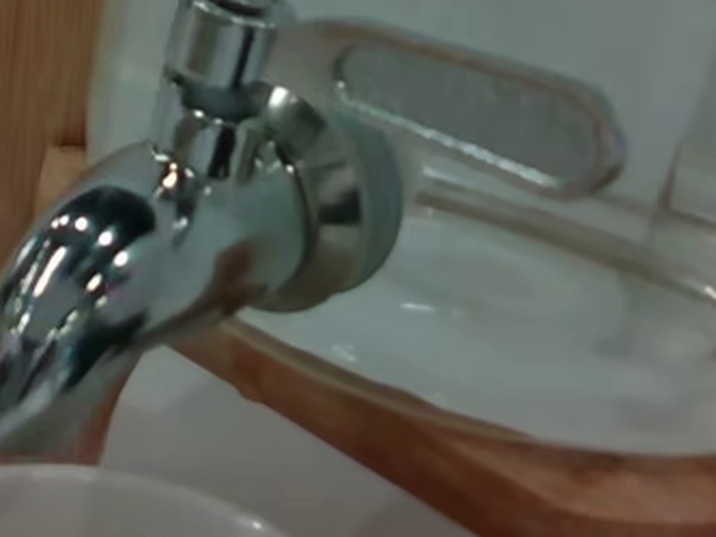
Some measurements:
### What's the distance to the spot at [388, 437] from the camera position? A rough figure will do. Tell me briefly.
The spot at [388, 437] sits 195 mm from the camera.

### From this vantage point, how far off is the spot at [302, 325]? A rough figure will do. Answer in a sentence.
Relative to the camera, the spot at [302, 325] sits at a depth of 199 mm.

### Give me the range from the camera to the spot at [205, 456]. A rough figure will do. Answer in a sentence.
The estimated depth of the spot at [205, 456] from the camera is 338 mm.

### Determine whether the spot at [661, 368] or the spot at [254, 254] is closer to the camera. Answer in a sentence.
Between the spot at [661, 368] and the spot at [254, 254], the one more in the foreground is the spot at [254, 254].

